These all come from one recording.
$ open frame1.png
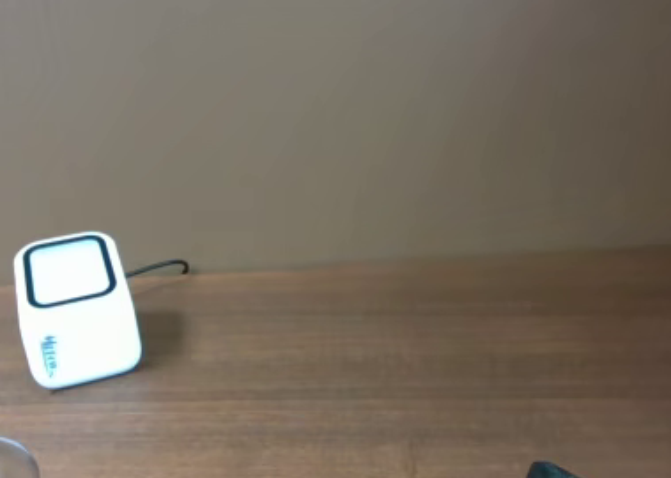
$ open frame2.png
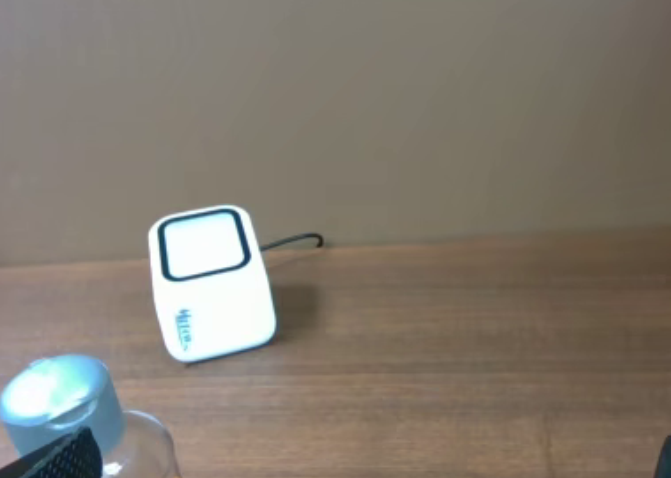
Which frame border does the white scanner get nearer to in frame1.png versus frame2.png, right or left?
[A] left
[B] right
A
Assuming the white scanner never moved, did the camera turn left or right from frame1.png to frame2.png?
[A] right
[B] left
B
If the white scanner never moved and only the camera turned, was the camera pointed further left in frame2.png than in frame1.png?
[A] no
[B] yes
B
